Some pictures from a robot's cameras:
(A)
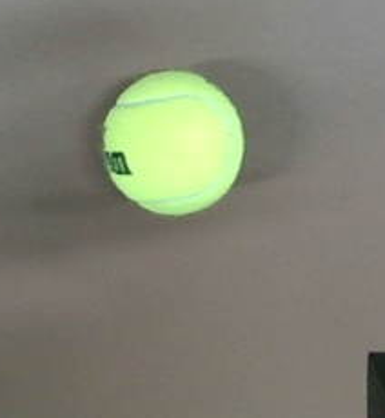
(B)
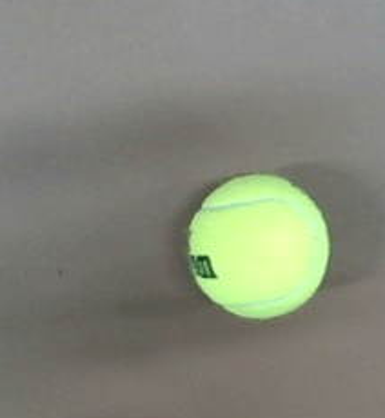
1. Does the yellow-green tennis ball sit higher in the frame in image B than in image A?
no
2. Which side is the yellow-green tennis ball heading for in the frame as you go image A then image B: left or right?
right
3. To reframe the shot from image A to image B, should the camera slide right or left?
left
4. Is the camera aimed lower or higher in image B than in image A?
higher
